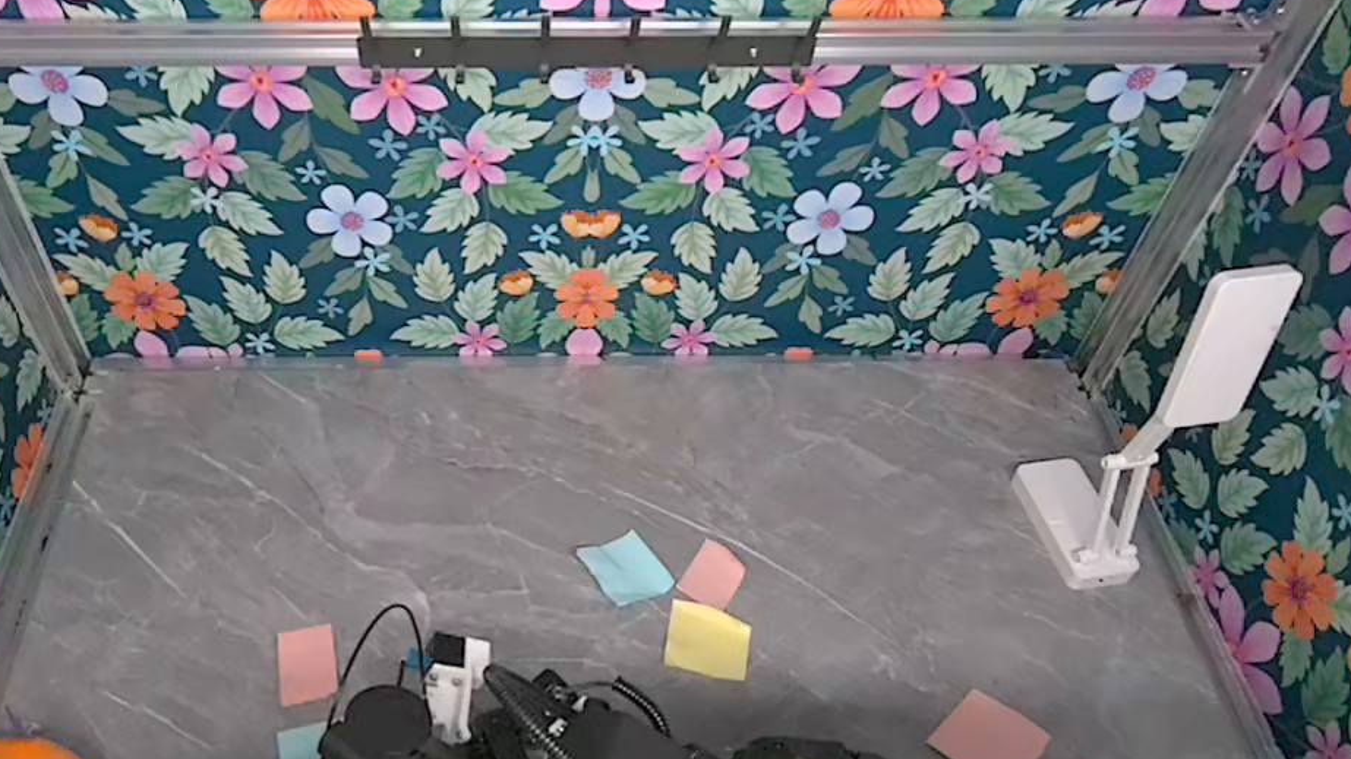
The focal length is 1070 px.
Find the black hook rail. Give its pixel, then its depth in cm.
(458, 48), 93.6 cm
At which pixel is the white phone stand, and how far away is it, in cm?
(1239, 313), 81.6 cm
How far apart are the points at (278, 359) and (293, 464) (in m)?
0.178
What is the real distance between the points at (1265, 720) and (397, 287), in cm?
96.0
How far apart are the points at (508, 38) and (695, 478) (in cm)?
47.2
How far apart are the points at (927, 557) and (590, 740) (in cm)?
58.5
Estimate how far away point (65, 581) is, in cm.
105.6
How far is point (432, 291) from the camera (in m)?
1.190
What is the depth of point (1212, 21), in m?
0.946
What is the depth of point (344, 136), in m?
1.040
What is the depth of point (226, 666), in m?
0.992
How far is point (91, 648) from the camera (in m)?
1.003
